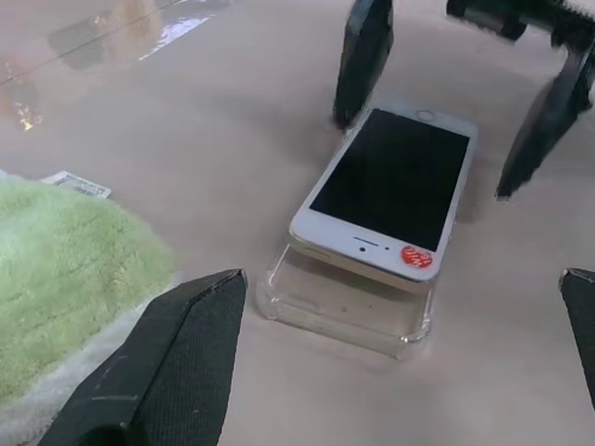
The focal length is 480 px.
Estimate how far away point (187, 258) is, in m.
0.165
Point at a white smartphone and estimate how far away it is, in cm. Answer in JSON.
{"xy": [376, 218], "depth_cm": 17.5}
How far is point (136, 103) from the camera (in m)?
0.225
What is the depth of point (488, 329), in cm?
16.5
